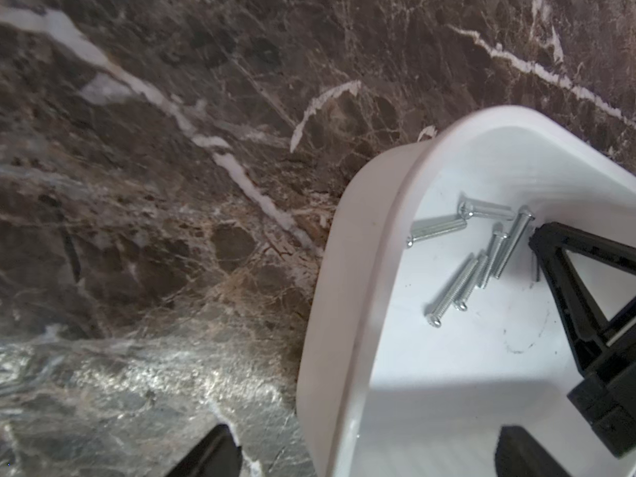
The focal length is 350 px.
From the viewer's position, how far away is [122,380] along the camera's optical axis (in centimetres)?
13.5

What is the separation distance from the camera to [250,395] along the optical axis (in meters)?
0.154

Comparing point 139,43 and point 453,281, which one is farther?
point 453,281

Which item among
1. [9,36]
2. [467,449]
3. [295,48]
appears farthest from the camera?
[467,449]

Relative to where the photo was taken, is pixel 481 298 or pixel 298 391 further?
pixel 481 298

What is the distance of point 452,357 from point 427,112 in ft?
0.427

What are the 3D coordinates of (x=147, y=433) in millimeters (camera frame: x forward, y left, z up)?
(141, 63, -69)

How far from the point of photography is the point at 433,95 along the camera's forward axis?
0.163m

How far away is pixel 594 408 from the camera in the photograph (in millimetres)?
132

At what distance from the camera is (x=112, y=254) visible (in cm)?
12.7

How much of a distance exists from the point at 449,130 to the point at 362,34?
0.076 metres

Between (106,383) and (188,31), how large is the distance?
11.6 cm

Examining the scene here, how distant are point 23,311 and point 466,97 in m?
0.195

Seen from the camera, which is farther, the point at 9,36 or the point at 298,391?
the point at 298,391

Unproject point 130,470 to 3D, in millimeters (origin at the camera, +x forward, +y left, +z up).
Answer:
(141, 69, -82)

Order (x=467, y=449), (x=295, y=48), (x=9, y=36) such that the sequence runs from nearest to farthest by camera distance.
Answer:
(x=9, y=36) → (x=295, y=48) → (x=467, y=449)

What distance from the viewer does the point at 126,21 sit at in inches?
4.66

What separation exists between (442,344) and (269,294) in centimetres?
10.6

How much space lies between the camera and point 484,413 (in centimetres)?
20.6

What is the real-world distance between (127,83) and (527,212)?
8.00 inches

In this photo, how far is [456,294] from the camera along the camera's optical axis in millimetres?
186

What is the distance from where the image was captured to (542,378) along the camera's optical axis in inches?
9.14

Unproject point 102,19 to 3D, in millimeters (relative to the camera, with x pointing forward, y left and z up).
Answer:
(116, 63, 61)
